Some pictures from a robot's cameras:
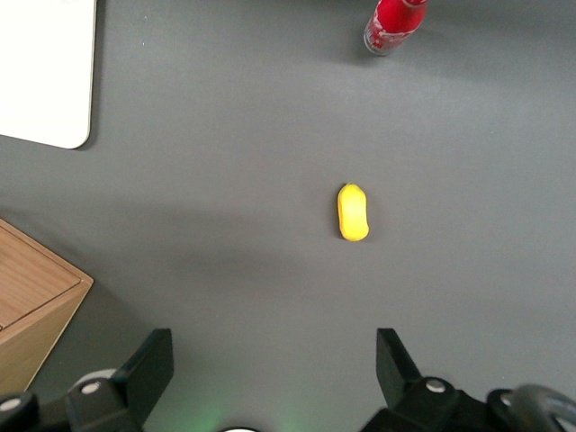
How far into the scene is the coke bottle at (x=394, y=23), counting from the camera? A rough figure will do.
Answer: Maybe 0.37 m.
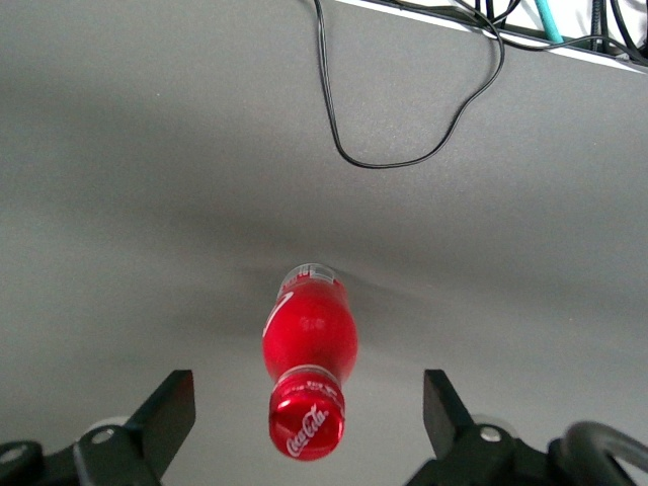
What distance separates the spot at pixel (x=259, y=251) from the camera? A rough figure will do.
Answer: The depth is 0.30 m.
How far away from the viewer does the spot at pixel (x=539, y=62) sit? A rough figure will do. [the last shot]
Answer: Somewhere near 0.30 m.
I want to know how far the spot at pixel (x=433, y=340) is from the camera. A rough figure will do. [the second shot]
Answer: 0.32 m, roughly.
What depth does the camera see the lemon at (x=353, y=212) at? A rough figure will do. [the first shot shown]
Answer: 0.49 m from the camera.
